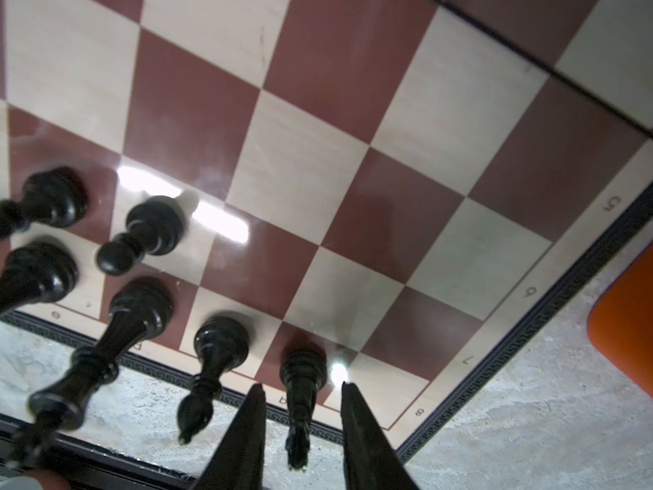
**Question:** Is the square chessboard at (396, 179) positioned to the left or right of the gripper in this frame? Reply in plain English.
**Answer:** Relative to the gripper, the square chessboard is on the right.

**Question:** camera view, up or down, to get the fingers pointed at the square chessboard
Reply in plain English.
**Answer:** In the wrist camera frame, the gripper points at the square chessboard by going up.

